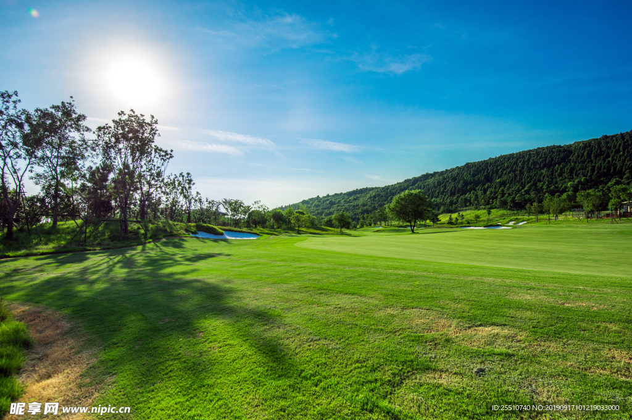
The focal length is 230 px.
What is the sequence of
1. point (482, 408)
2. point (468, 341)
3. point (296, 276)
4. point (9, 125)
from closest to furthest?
point (482, 408), point (468, 341), point (296, 276), point (9, 125)

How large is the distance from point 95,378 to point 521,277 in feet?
32.6

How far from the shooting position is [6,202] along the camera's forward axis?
26234mm

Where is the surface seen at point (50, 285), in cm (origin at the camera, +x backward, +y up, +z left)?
(-771, -249, 882)

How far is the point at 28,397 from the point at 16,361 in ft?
3.14

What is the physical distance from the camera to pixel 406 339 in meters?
3.69

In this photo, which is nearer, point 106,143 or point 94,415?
point 94,415

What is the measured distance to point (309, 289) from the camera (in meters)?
6.48

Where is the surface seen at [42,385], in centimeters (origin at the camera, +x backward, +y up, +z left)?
(-295, -223, 349)

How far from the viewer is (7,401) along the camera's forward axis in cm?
261

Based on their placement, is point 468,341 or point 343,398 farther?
point 468,341

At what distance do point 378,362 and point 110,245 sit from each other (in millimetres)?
26502

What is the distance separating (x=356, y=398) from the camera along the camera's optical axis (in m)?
2.60

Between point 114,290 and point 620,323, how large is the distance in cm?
1155

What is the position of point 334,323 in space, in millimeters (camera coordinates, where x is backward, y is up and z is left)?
(-4316, -2121, -339)

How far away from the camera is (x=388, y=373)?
116 inches

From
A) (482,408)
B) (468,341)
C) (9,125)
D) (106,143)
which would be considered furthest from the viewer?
(106,143)

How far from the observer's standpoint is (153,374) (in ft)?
10.1

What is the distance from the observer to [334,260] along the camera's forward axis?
11.4m

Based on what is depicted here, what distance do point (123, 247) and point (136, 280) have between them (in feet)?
56.1

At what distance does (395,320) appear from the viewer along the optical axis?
14.2ft

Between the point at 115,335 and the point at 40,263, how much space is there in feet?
44.5

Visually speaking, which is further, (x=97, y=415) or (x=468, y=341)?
(x=468, y=341)
